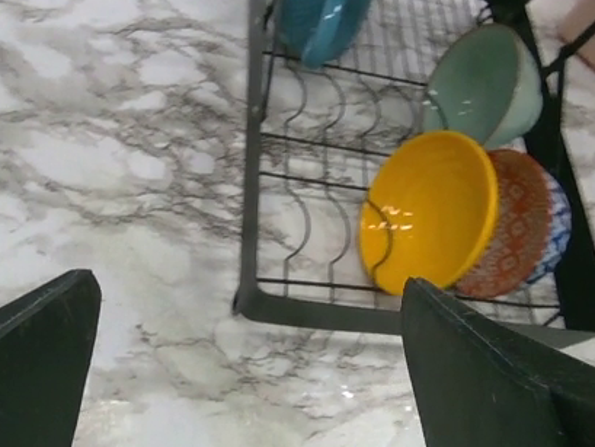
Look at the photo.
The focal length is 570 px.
How far from the camera would you say the spot at [21, 264] is, in cm?
Answer: ~38.6 cm.
How far does the spot at [565, 157] lie from the point of view of this shot, in cm?
Answer: ~50.9 cm.
Compute the depth of the spot at [88, 421] in camera coordinates. (Unit: cm)
Answer: ~35.8 cm.
quick check: the spot at [287, 109] or the spot at [5, 220] closer to cam?
Answer: The spot at [5, 220].
How far away from the viewer does the spot at [284, 72] sit, in cm?
Answer: ~53.7 cm.
I'm wondering how far the spot at [88, 421] is from the spot at [565, 157]. (Unit: cm)
Answer: ~43.9 cm.
Is it more than 90 cm from the camera to the spot at [419, 89]?
Answer: No.
